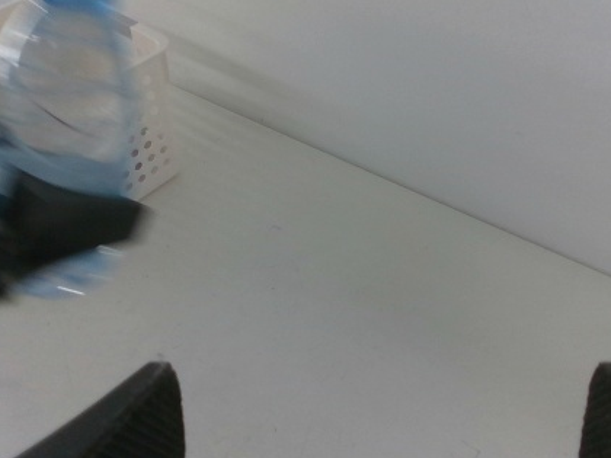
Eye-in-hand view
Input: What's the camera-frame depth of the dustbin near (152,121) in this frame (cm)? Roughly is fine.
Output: 62 centimetres
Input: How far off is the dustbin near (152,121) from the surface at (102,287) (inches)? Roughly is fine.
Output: 6 inches
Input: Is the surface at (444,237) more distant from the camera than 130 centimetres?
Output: No
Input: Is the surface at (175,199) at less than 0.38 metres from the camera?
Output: No
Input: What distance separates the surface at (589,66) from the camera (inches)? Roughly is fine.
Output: 19 inches
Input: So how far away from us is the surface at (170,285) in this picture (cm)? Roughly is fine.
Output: 59 centimetres
